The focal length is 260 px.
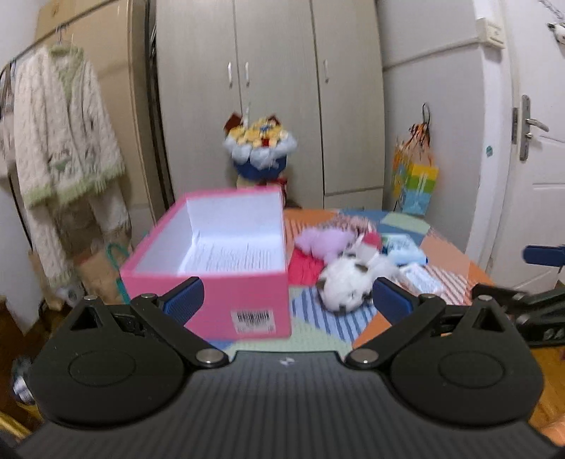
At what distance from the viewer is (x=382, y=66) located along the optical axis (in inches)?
45.48

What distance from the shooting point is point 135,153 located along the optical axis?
110.0cm

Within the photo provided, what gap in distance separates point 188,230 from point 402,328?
51.6 centimetres

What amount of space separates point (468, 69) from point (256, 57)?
830mm

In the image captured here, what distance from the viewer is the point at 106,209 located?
3.468 feet

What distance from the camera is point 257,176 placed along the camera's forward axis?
0.927 m

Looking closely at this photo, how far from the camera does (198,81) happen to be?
37.75 inches

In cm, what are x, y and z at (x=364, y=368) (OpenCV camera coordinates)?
(2.0, 3.8, 5.7)

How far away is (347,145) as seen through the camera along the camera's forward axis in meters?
1.202

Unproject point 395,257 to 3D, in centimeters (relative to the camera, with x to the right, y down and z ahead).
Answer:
(18.9, 6.7, 42.0)

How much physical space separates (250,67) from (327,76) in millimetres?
349

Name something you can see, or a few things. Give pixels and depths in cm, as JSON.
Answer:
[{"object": "lilac plush", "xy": [323, 240], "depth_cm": 46.6}, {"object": "wardrobe", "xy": [275, 88], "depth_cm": 104.0}, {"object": "patchwork cloth", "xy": [317, 332], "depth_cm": 32.0}, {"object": "colourful bag", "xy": [415, 180], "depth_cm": 85.8}, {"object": "toy bouquet", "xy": [259, 144], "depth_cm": 86.5}, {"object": "open pink box", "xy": [215, 254], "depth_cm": 50.6}]

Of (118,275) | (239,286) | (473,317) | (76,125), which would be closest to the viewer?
(473,317)

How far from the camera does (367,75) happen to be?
1.085 meters

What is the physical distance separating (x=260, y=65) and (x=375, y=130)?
0.632 meters

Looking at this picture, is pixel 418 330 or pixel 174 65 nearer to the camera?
pixel 418 330

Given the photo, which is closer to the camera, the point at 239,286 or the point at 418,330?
the point at 418,330

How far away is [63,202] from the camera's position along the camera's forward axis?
71.2cm
